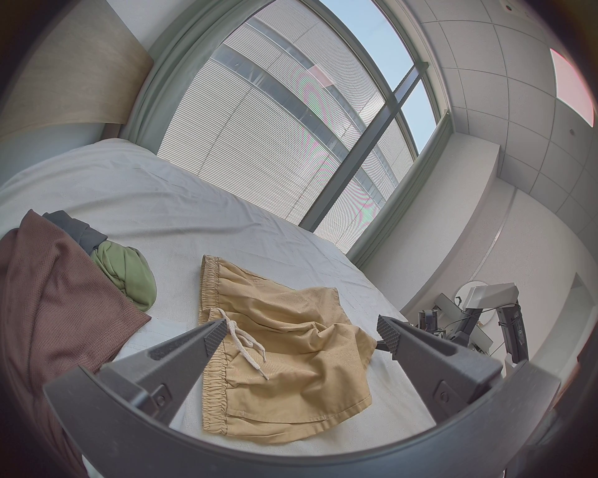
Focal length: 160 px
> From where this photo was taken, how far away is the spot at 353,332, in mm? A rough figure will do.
About 341mm
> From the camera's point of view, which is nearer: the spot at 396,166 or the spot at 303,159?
The spot at 303,159
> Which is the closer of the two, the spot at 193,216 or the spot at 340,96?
The spot at 193,216
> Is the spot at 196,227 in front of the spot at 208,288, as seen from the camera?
No
